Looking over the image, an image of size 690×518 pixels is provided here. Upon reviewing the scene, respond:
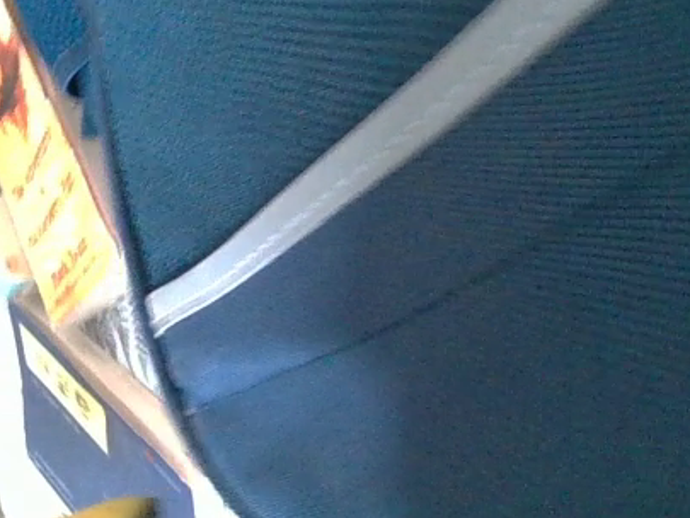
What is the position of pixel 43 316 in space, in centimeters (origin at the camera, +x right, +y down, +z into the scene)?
(-16.4, 3.1, 35.1)

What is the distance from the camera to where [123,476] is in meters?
0.326

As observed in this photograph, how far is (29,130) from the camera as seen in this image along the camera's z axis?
288 millimetres

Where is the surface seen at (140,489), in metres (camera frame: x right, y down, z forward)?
(-0.100, 0.113, 0.317)

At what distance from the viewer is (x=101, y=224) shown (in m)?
0.256

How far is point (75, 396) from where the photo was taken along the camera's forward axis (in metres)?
0.340

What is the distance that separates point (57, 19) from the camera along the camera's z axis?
20.5 cm

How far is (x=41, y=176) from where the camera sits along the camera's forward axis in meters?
0.291

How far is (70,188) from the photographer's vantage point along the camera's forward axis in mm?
269

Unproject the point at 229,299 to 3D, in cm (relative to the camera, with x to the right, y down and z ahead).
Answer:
(-2.3, 0.8, 13.0)

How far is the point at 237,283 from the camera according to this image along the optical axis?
0.129 metres

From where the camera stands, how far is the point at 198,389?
5.48 inches
